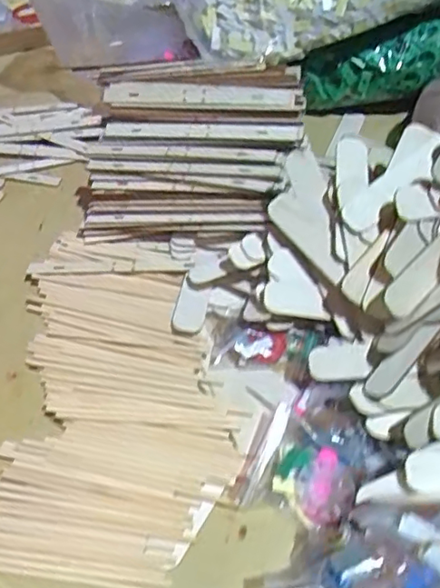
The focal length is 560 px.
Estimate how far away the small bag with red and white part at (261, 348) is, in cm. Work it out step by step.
Edges: (213, 333), (308, 357)
Actual span ≈ 8.5 cm
Apparent span = √((308 - 213)² + (357 - 333)²) = 98 px
Distance = focal length · actual span / apparent span = 560 · 8.5 / 98 = 48.6 cm
